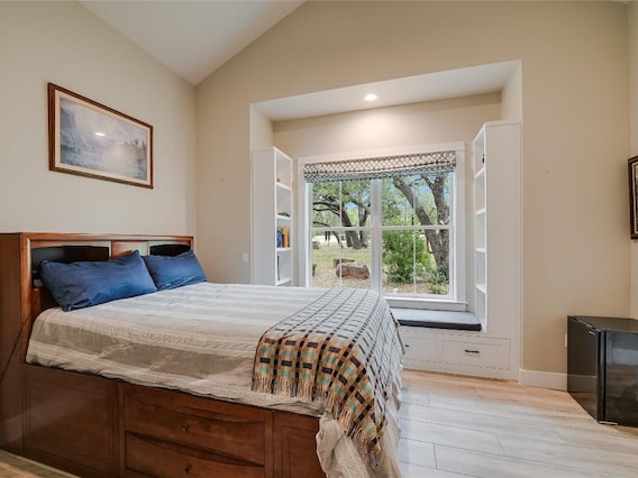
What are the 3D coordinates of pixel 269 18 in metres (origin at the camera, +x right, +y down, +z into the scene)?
(-0.53, -2.31, 3.28)

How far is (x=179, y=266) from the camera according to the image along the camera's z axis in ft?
9.37

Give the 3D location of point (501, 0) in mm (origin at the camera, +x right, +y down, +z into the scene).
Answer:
(1564, -2052, 2795)

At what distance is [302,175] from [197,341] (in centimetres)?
284

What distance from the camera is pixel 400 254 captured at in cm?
379

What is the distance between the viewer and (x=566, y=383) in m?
2.68

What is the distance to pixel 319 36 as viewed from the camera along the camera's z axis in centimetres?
325

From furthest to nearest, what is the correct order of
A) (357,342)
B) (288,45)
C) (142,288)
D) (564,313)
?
(288,45)
(564,313)
(142,288)
(357,342)

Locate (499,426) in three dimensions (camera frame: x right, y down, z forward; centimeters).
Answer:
(117, 123, 212)

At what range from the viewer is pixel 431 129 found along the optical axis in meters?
3.54

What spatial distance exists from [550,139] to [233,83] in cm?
317

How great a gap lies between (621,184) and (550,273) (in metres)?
0.86

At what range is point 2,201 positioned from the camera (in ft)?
6.16

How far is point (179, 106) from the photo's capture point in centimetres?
344

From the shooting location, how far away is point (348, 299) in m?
2.17

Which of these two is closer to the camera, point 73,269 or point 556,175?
point 73,269

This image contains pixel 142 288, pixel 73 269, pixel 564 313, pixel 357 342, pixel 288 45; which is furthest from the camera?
pixel 288 45

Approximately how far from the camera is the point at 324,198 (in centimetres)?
404

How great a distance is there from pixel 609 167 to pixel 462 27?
1.70 metres

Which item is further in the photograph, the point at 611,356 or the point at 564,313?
the point at 564,313

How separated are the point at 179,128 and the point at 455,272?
3.45m

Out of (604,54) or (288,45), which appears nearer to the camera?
(604,54)

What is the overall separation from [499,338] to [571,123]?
1898 millimetres
